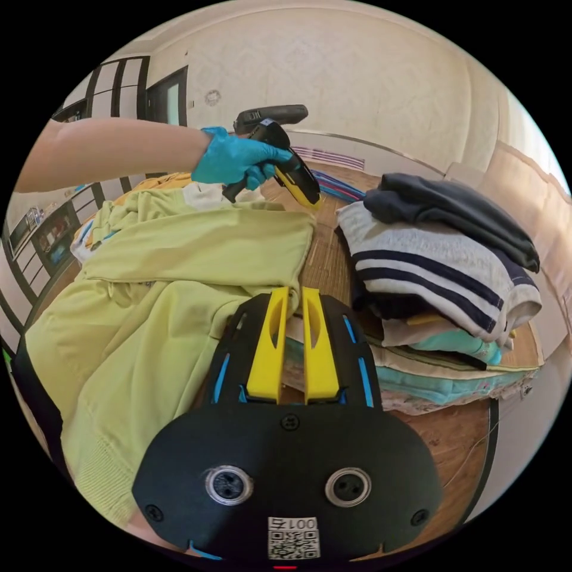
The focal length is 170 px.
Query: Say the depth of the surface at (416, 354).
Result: About 0.215 metres.
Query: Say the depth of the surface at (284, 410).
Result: About 0.048 metres.
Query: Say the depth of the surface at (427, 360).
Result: About 0.209 metres.
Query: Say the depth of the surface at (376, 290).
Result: About 0.153 metres.
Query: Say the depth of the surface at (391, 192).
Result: About 0.157 metres.
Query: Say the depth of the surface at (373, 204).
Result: About 0.171 metres.
